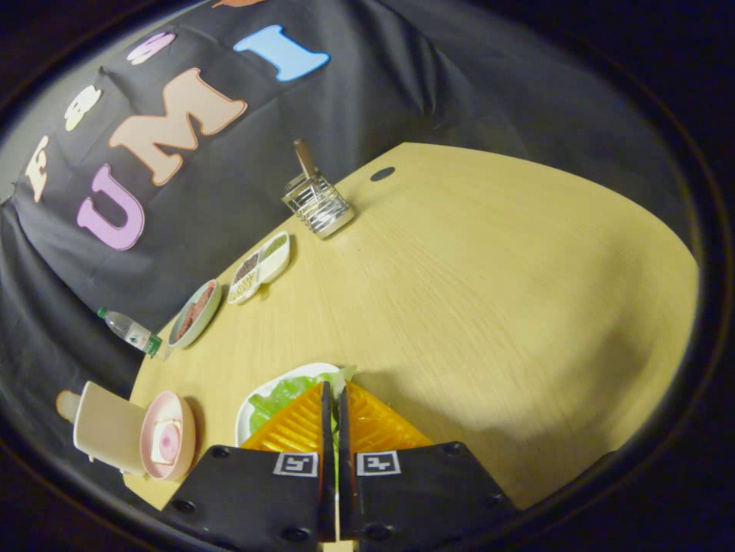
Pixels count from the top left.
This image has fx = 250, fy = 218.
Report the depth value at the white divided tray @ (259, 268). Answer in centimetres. 44.2 centimetres
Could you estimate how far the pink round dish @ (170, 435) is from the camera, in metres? 0.206 metres
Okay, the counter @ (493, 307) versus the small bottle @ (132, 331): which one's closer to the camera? The counter
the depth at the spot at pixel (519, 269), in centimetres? 16.8 centimetres
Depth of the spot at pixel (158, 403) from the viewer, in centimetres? 25.8 centimetres
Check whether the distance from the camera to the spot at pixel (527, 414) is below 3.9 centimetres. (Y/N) N
